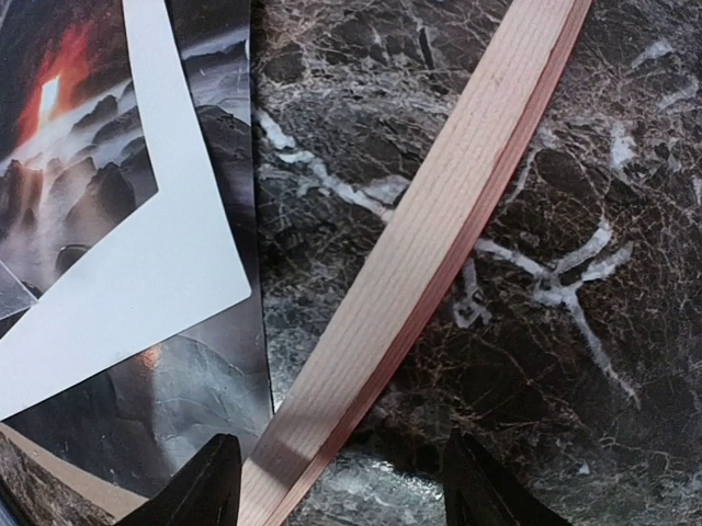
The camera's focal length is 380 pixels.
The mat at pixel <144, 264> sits one hundred thirty millimetres from the camera.
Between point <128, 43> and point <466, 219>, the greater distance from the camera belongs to point <128, 43>.
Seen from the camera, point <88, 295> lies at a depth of one hundred forty-two millimetres.
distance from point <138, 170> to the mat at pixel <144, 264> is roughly thirty-eight millimetres
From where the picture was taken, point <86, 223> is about one hundred forty-three millimetres away.
